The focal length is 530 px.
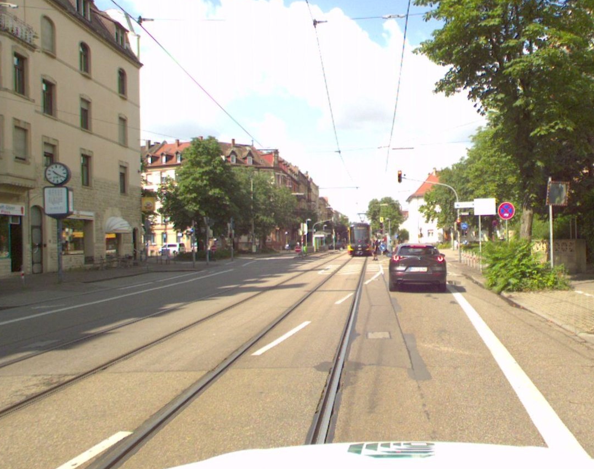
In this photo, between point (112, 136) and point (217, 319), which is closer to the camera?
point (217, 319)

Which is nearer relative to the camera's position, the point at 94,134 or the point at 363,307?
the point at 363,307

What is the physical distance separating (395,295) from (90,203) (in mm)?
26101

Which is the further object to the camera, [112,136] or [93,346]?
[112,136]

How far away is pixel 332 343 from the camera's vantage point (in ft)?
26.6

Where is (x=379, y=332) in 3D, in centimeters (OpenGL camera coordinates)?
(145, -163, -896)

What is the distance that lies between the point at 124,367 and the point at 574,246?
63.3 feet

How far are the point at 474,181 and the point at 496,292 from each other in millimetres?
29720

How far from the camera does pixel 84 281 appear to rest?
2696 centimetres

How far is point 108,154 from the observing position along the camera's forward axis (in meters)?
38.7

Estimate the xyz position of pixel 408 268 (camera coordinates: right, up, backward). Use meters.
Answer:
(3.39, -0.98, -15.47)

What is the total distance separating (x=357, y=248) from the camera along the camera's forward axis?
53876mm

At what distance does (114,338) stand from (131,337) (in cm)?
30

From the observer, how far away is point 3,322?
13.1 m

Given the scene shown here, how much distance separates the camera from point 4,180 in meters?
26.7

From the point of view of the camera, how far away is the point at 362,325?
31.4 feet

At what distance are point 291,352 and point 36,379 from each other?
3.03m

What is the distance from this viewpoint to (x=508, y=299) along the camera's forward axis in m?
14.3

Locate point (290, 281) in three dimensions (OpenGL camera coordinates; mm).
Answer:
(-71, -1871, -21706)

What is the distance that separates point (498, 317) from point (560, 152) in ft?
45.7

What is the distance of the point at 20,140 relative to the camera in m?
28.1

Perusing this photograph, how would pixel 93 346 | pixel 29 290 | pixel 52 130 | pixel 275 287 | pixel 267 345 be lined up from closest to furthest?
pixel 267 345 < pixel 93 346 < pixel 275 287 < pixel 29 290 < pixel 52 130

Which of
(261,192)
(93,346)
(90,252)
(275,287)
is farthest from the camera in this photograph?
(261,192)
